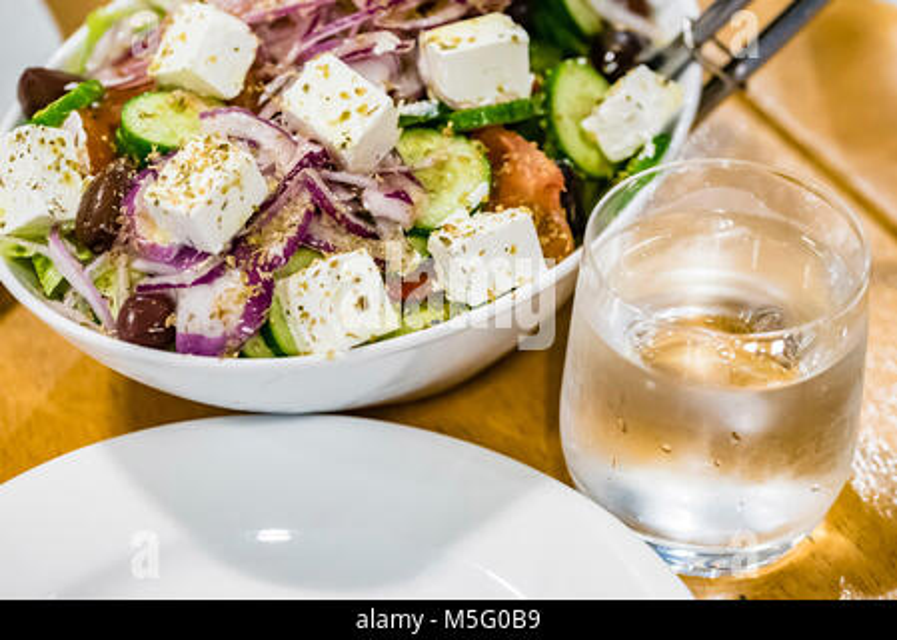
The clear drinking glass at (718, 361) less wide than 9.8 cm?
yes
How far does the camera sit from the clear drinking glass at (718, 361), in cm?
39 cm
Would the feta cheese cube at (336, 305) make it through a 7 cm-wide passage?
yes
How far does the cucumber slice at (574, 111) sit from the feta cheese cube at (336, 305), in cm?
11 cm
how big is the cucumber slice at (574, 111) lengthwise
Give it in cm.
4 cm
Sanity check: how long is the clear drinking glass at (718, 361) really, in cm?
11 cm
